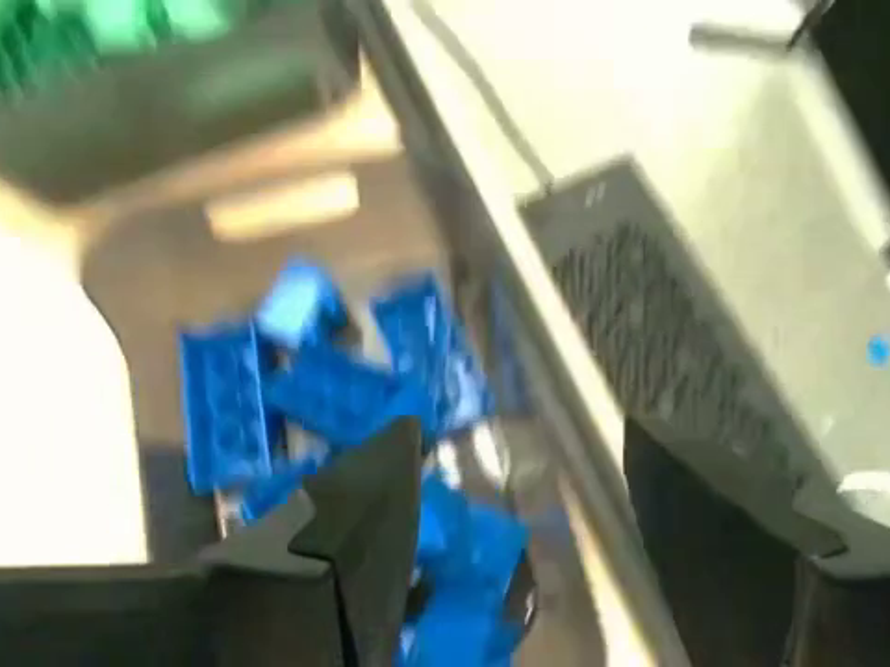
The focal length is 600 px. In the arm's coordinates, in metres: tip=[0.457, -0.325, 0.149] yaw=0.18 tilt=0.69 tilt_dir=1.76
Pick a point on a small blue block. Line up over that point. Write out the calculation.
Small blue block: pixel (303, 312)
Spot straight below the gripper: (500, 497)
Offset right in the picture ≈ -0.080 m
Offset up in the picture ≈ 0.070 m
Picture right, in the arm's axes = (cos(yaw), sin(yaw)) = (cos(0.18), sin(0.18)) = (0.984, 0.179)
Picture up, in the arm's axes = (-sin(yaw), cos(yaw)) = (-0.179, 0.984)
Move = offset right × picture right + offset up × picture up = -0.080 × (0.984, 0.179) + 0.070 × (-0.179, 0.984) = (-0.091, 0.055) m
New position = tip + move = (0.457, -0.325) + (-0.091, 0.055) = (0.366, -0.270) m
Length of the move = √((-0.091)² + 0.055²) = 0.106 m
Already lined up (within 0.02 m)? 0.106 ≥ 0.02, so no
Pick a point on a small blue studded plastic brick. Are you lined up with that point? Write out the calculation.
Small blue studded plastic brick: pixel (232, 427)
Spot straight below the gripper: (500, 497)
Offset right in the picture ≈ -0.106 m
Offset up in the picture ≈ 0.025 m
Picture right, in the arm's axes = (cos(yaw), sin(yaw)) = (cos(0.18), sin(0.18)) = (0.984, 0.179)
Picture up, in the arm's axes = (-sin(yaw), cos(yaw)) = (-0.179, 0.984)
Move = offset right × picture right + offset up × picture up = -0.106 × (0.984, 0.179) + 0.025 × (-0.179, 0.984) = (-0.109, 0.006) m
New position = tip + move = (0.457, -0.325) + (-0.109, 0.006) = (0.348, -0.319) m
Length of the move = √((-0.109)² + 0.006²) = 0.109 m
Lined up (within 0.02 m)? 0.109 ≥ 0.02, so no
